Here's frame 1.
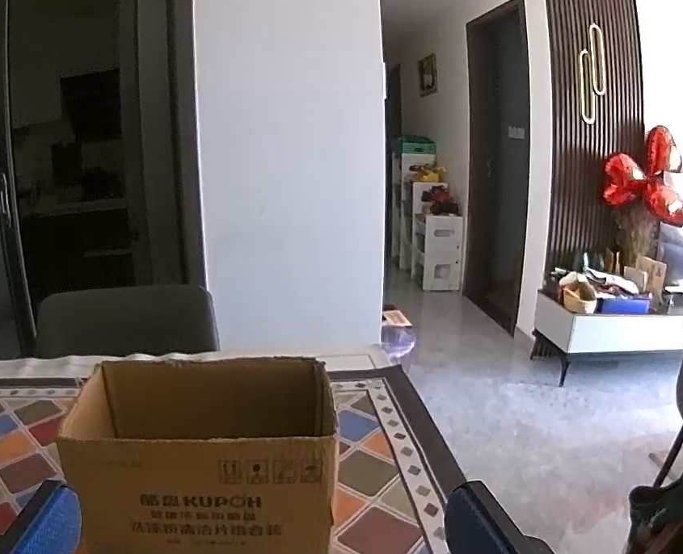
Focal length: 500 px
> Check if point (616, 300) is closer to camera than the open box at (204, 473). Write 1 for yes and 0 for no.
0
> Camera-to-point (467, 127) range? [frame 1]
355 cm
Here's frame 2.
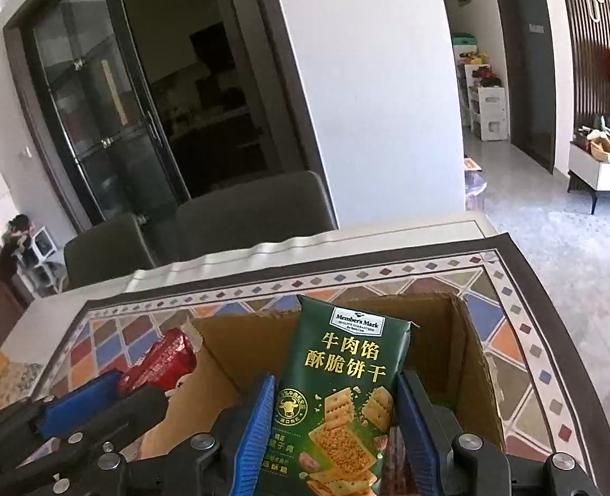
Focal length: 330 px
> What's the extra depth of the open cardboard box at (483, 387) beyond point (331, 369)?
6 cm
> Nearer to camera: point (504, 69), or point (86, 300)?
point (86, 300)
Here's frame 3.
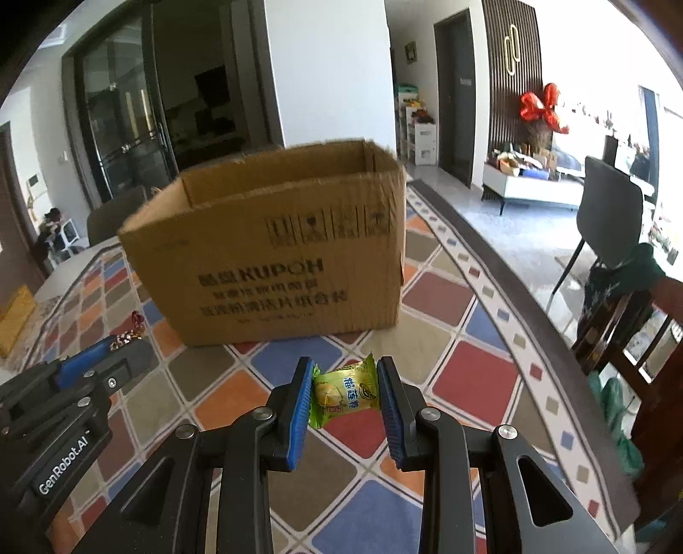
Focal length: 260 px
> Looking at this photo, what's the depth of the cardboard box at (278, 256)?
18 cm
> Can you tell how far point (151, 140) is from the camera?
114 cm
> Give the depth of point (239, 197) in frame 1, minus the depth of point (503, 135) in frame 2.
-132 cm
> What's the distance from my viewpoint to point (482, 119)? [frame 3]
182 cm
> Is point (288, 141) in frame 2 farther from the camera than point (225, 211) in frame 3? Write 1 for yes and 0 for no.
1
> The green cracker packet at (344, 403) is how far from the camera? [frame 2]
10 cm
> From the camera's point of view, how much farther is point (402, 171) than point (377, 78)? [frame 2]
20 cm
